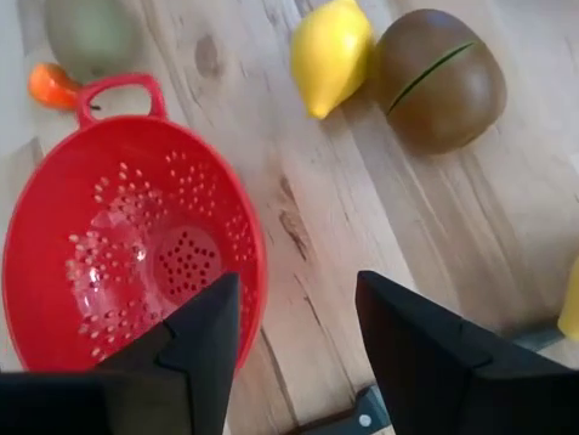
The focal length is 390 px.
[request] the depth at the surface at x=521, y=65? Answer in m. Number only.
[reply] 0.202
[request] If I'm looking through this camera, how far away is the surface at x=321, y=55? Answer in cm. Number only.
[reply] 19.3
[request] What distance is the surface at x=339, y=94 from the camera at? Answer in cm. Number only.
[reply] 20.1
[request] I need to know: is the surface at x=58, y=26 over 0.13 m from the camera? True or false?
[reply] True.
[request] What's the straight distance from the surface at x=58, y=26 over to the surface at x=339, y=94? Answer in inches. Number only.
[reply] 7.2
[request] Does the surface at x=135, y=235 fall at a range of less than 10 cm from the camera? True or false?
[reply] False.
